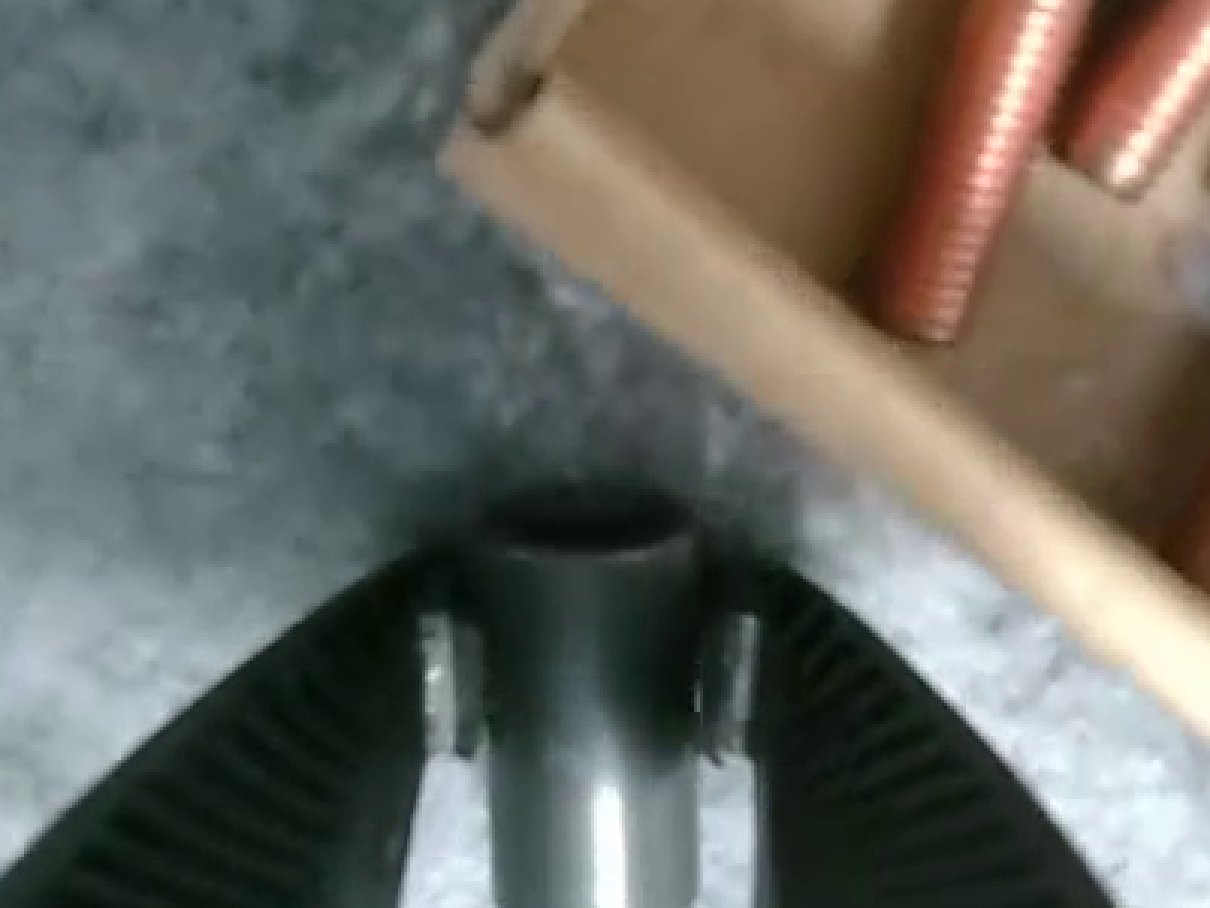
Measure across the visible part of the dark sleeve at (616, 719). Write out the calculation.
Actual size ≈ 1.6 cm
Edges: (482, 726), (696, 715)
Apparent size = √((696 − 482)² + (726 − 715)²) = 214 px
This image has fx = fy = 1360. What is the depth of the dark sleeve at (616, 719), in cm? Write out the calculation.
Distance = focal length × actual size ÷ apparent size = 1360 × 1.6 ÷ 214 = 10.2 cm
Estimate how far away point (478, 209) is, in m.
0.101
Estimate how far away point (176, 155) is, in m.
0.099
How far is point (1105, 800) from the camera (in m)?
0.117
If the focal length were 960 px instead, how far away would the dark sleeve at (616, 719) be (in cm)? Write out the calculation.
Distance = focal length × actual size ÷ apparent size = 960 × 1.6 ÷ 214 = 7.2 cm
